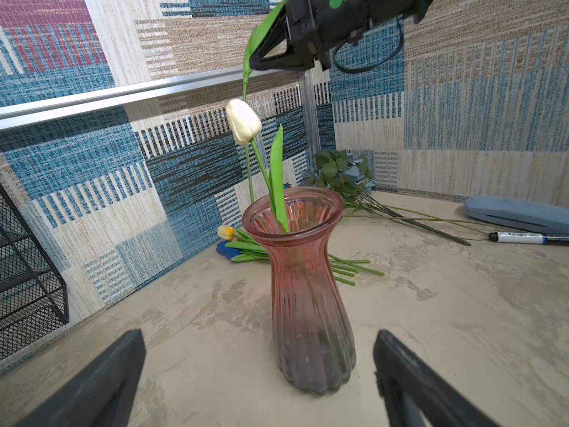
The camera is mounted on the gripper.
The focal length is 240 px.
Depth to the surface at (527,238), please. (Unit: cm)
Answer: 46.1 cm or so.
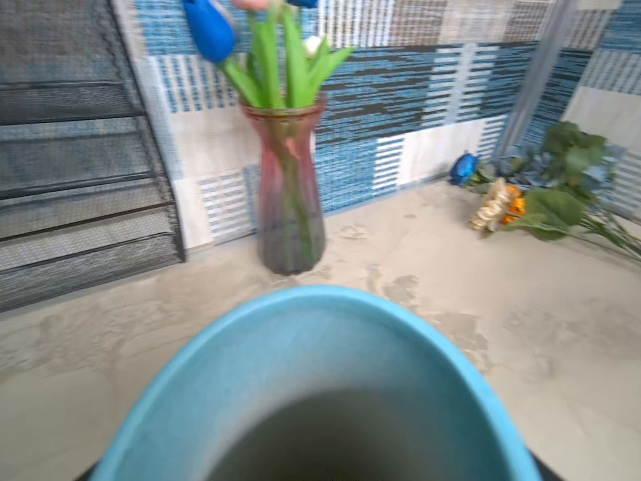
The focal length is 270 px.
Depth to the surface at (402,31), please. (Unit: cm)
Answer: 43.3 cm or so.
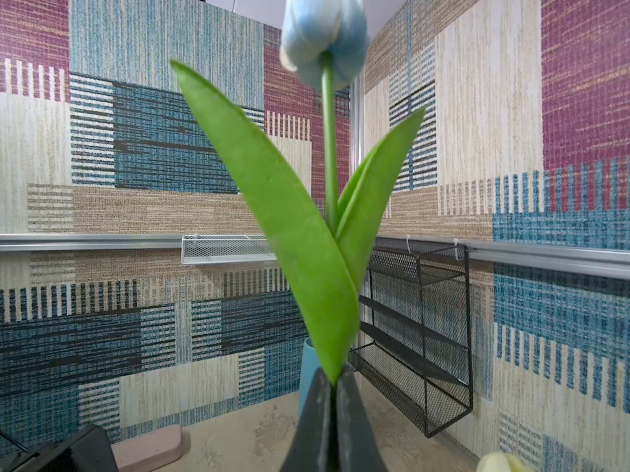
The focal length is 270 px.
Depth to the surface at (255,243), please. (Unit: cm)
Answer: 69.9 cm or so.
